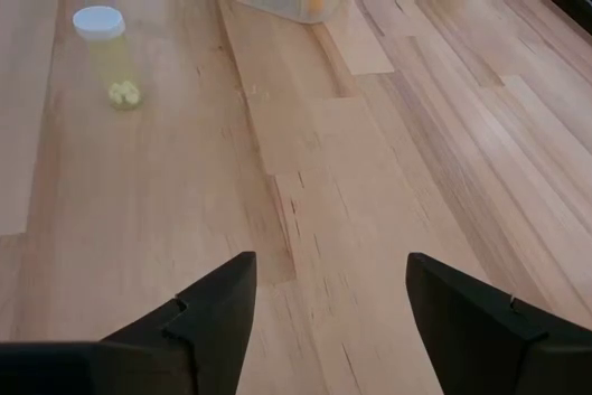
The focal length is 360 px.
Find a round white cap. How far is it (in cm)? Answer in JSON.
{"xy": [99, 22], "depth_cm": 21.1}
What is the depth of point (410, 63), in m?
0.33
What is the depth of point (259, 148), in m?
0.25
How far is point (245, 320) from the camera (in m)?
0.09
